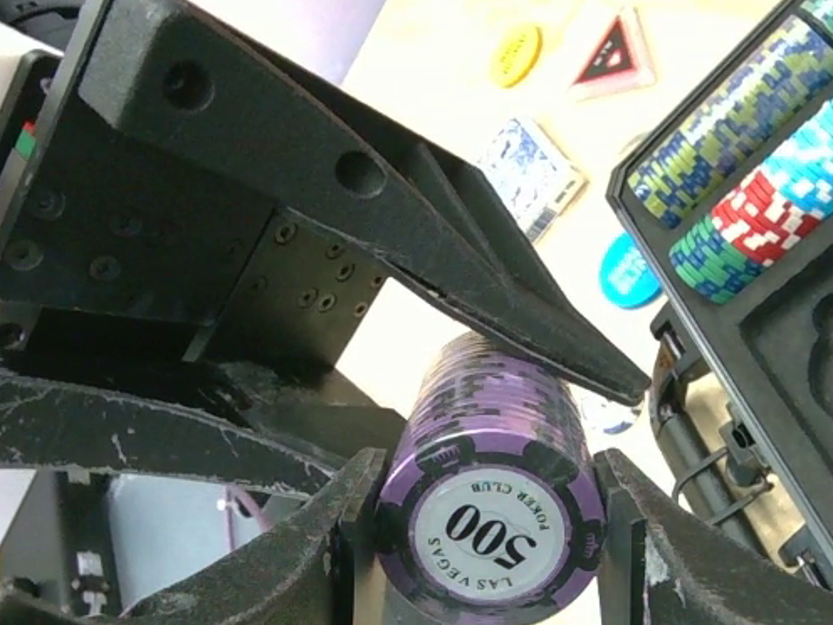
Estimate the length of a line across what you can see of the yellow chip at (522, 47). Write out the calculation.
Real size ≈ 4.8 cm
Edges: (493, 78), (539, 31)
Size in pixels = √((539 - 493)² + (78 - 31)²) = 66 px
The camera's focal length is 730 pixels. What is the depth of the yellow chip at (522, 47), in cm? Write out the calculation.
Distance from the camera = focal length · real size / size in pixels = 730 · 4.8 / 66 = 53.1 cm
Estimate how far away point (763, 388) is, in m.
0.296
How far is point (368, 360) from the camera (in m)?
0.601
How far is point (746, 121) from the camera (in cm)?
32.0
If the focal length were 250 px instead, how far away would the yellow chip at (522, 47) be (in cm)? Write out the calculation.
Distance from the camera = focal length · real size / size in pixels = 250 · 4.8 / 66 = 18.2 cm
